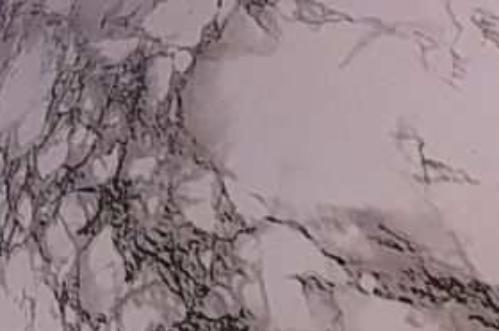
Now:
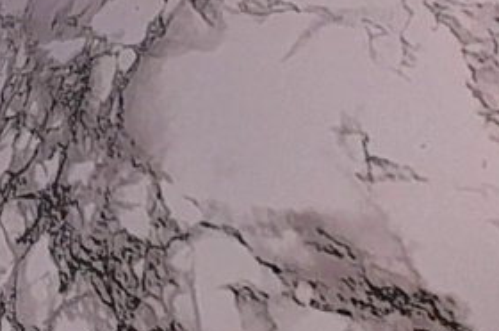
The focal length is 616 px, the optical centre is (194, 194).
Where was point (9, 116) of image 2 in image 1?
[62, 112]
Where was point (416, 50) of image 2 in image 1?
[465, 63]
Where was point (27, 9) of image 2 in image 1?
[74, 8]
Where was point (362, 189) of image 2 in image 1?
[419, 189]
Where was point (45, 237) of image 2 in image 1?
[108, 229]
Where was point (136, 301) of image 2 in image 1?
[204, 290]
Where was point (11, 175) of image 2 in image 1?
[68, 169]
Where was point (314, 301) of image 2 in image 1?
[377, 290]
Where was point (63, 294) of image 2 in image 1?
[129, 283]
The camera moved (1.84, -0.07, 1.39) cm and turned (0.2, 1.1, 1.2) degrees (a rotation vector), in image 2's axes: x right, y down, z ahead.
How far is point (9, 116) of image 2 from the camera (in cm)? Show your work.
In image 1: (62, 112)
Lens distortion: too large to triangulate
Depth ≈ 31.0 cm
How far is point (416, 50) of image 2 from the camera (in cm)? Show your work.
In image 1: (465, 63)
Lens distortion: too large to triangulate
Depth ≈ 17.9 cm
